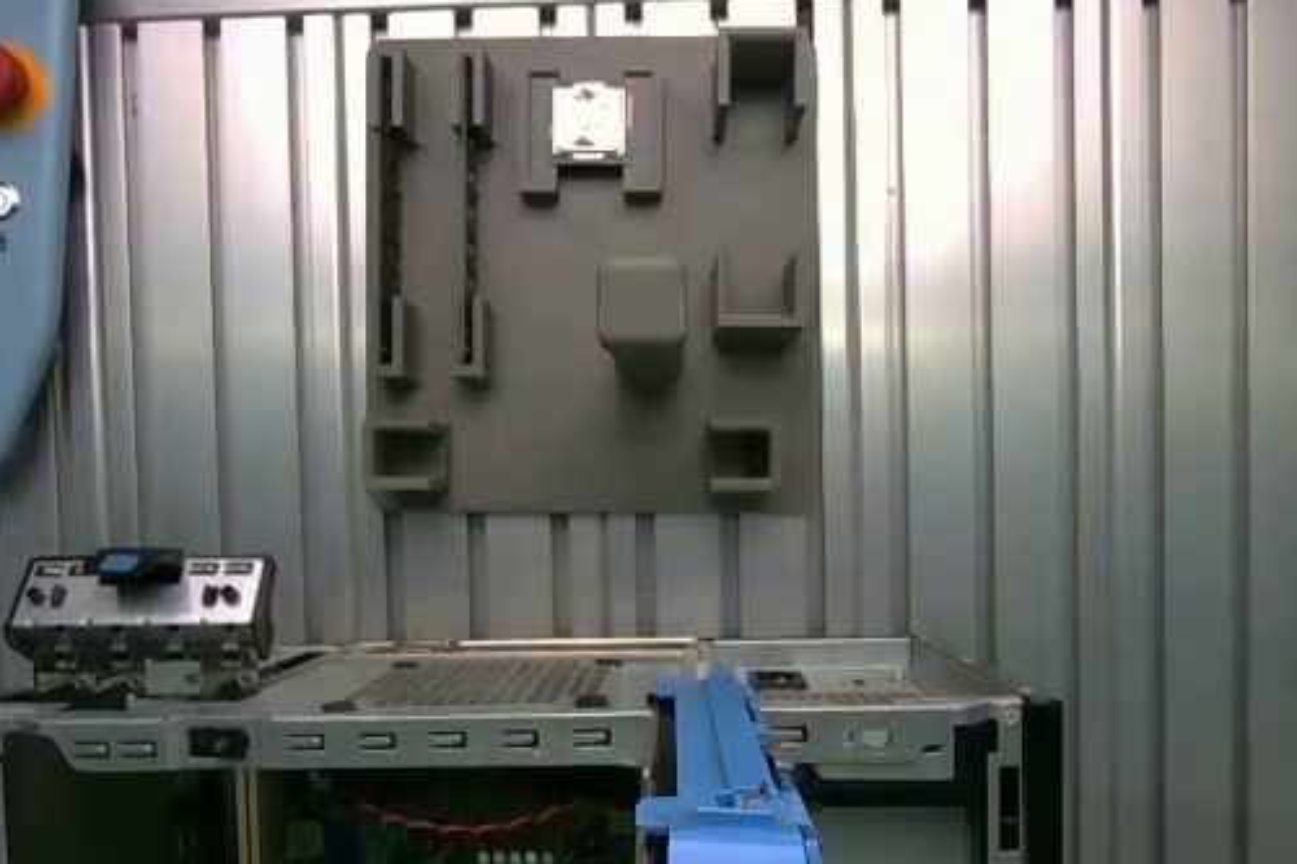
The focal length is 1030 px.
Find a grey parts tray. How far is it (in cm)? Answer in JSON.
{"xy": [595, 203], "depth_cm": 46.7}
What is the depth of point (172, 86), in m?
0.478
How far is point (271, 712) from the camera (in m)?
0.324
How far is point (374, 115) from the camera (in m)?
0.446
